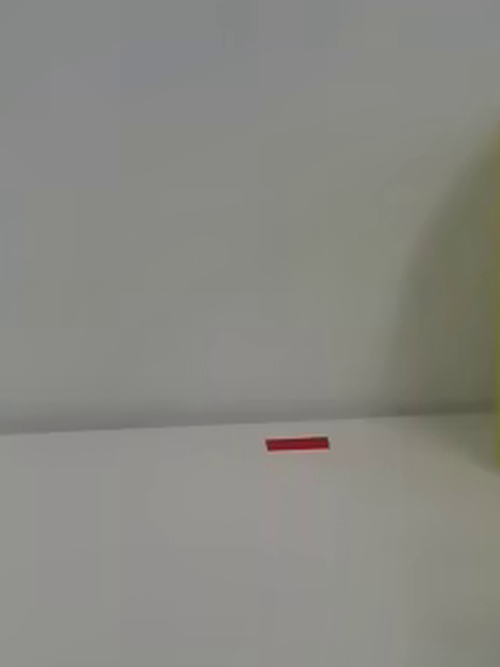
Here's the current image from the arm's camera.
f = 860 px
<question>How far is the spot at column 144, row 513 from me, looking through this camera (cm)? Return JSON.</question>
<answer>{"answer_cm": 54.3}</answer>
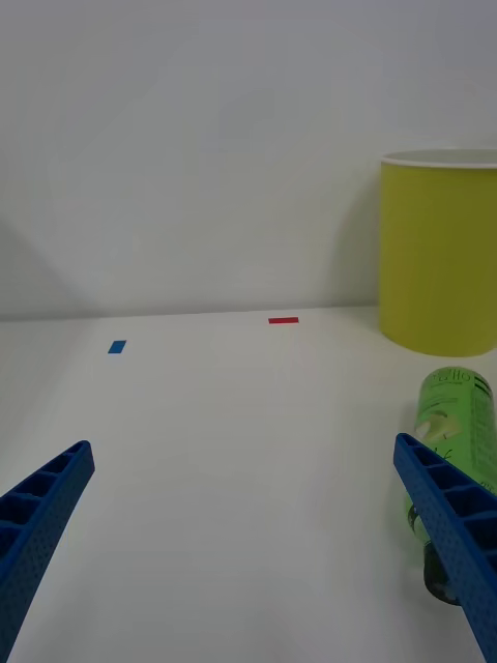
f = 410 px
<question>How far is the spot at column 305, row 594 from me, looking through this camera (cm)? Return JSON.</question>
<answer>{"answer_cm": 27.0}</answer>
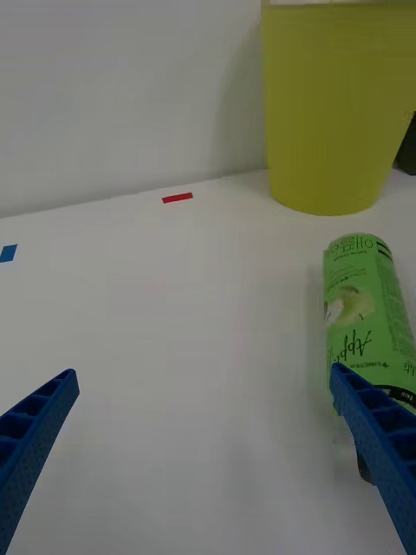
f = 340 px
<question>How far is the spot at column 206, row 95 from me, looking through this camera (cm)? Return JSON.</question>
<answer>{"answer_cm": 48.0}</answer>
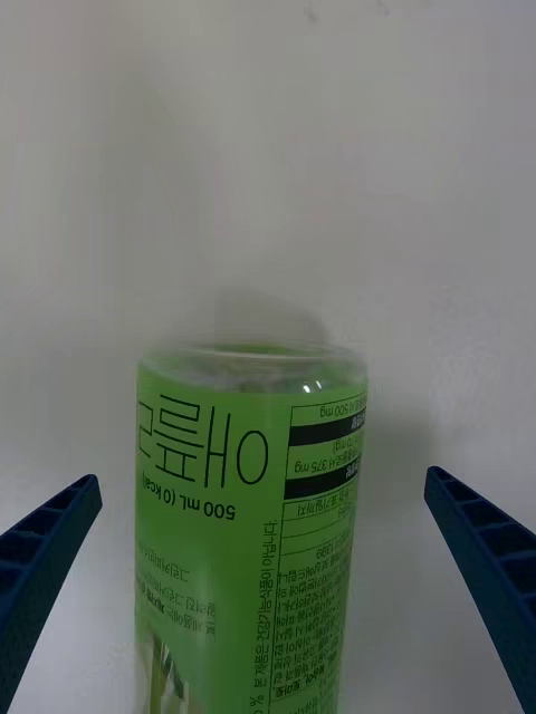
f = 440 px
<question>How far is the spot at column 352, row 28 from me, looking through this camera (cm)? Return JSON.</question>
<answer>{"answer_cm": 14.4}</answer>
